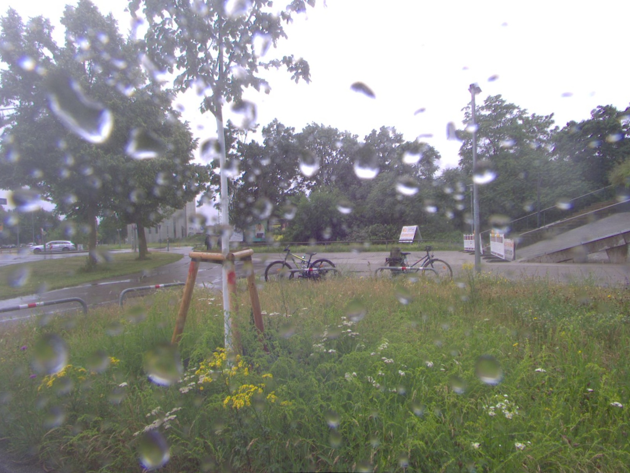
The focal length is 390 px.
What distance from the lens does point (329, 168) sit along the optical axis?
75.4 m

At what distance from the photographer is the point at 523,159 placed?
3809 centimetres

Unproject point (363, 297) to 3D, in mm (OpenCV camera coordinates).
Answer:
(846, 1017, 6688)

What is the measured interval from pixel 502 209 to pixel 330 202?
1758 centimetres

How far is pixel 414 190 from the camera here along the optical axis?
136ft

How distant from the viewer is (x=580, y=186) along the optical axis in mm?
33010

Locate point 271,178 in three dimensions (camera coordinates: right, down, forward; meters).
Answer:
(-5.37, -6.84, 48.10)

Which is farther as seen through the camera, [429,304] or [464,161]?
[464,161]

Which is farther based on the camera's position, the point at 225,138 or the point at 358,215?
the point at 358,215

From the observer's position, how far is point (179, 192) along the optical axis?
85.4 ft

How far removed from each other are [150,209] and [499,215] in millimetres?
34291

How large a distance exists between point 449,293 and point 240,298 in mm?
3782

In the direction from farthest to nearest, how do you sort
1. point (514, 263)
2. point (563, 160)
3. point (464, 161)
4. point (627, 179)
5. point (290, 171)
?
point (290, 171)
point (464, 161)
point (563, 160)
point (627, 179)
point (514, 263)

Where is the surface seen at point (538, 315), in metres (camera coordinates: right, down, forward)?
(2.67, 0.91, 4.52)

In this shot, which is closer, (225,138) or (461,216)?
(225,138)

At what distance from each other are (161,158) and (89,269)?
5.90 meters

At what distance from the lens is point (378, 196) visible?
42.3m

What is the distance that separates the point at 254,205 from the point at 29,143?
34.8 meters

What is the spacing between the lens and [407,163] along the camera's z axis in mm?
43352

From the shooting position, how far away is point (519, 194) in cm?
3733

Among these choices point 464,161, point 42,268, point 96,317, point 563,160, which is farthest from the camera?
point 464,161

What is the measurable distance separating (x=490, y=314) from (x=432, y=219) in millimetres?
35466

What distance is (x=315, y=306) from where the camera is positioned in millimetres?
6621
